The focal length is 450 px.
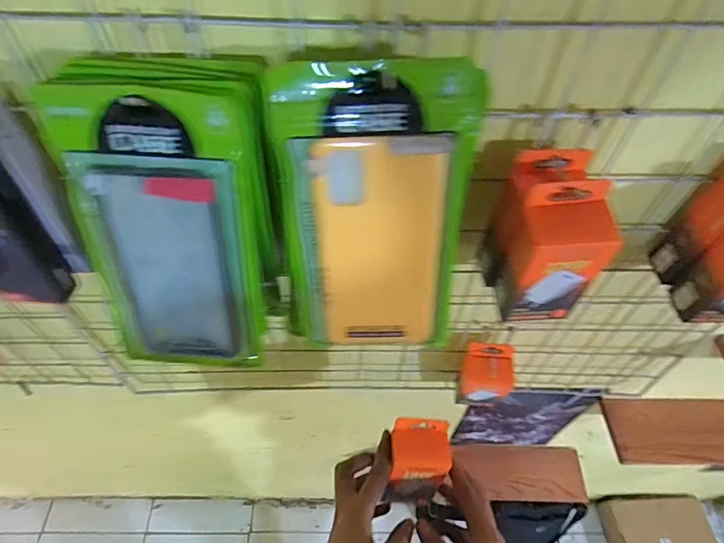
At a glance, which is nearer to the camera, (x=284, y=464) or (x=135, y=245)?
(x=135, y=245)

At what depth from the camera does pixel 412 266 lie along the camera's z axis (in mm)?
307

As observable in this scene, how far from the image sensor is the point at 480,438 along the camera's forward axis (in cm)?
87.1

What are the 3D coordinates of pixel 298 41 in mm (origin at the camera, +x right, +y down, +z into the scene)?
(-39, -141, 277)

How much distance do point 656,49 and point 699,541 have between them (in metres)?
1.528

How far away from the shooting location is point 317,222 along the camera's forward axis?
0.945 ft

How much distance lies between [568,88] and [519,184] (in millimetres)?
68

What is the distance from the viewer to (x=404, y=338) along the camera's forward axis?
1.138 ft

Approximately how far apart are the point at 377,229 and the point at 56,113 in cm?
19.1

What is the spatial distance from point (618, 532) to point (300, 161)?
146.9cm

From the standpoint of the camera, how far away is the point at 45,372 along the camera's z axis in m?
0.616

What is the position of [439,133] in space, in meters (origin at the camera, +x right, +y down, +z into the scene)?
(0.043, -0.077, 0.253)

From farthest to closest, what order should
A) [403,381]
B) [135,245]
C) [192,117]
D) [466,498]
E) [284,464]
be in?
[284,464]
[403,381]
[466,498]
[135,245]
[192,117]

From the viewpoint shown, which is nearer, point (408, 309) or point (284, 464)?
point (408, 309)

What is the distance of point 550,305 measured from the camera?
0.361 meters

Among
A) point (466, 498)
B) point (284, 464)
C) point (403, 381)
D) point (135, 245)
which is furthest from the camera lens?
point (284, 464)

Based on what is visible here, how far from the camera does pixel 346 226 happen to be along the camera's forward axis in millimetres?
288

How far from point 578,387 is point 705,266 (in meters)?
0.358

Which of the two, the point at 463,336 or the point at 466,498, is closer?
the point at 466,498

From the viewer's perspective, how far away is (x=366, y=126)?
0.254m

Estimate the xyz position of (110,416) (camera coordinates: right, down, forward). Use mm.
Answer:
(-634, 366, 1117)

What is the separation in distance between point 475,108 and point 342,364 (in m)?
0.441

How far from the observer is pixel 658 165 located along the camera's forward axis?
0.366 meters
